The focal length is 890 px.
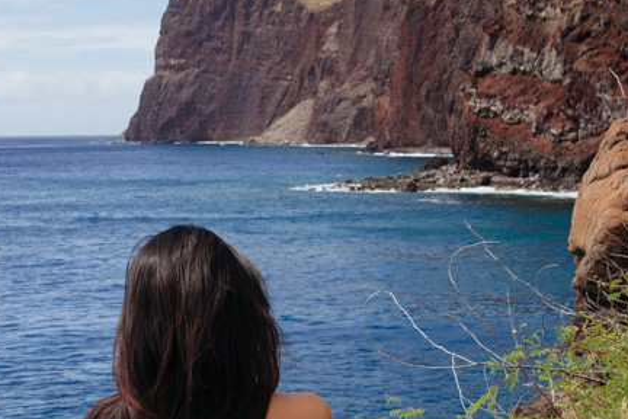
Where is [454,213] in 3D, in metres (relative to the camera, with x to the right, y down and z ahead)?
(6.99, 0.15, 46.31)

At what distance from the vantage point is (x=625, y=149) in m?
10.8

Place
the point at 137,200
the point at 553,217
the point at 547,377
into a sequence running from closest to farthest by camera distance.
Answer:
the point at 547,377, the point at 553,217, the point at 137,200

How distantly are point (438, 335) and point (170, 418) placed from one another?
1806 centimetres

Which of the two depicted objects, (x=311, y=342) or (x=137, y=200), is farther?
(x=137, y=200)

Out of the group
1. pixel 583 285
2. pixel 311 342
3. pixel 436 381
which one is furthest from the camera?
pixel 311 342

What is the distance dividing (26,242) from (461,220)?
20.9 m

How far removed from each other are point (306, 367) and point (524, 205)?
3141 cm

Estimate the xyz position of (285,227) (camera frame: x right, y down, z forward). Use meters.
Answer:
(-1.47, 0.88, 44.15)

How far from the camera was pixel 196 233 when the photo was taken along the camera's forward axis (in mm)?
2028

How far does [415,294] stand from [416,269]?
4.63 metres

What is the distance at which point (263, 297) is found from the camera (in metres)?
2.12

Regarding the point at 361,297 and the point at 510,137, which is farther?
the point at 510,137

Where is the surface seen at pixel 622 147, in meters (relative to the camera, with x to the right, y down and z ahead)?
(3.57, -0.74, 10.86)

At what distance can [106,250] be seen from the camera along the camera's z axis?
39.5 m

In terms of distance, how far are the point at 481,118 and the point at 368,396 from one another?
4583 cm

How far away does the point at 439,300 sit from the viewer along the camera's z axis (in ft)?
78.9

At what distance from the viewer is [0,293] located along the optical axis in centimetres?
2895

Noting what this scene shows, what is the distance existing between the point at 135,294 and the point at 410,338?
19.7 metres

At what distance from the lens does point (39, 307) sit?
26.2 metres

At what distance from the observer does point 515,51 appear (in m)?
56.6

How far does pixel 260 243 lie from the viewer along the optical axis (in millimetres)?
39003

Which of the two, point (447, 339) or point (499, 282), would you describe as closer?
point (447, 339)
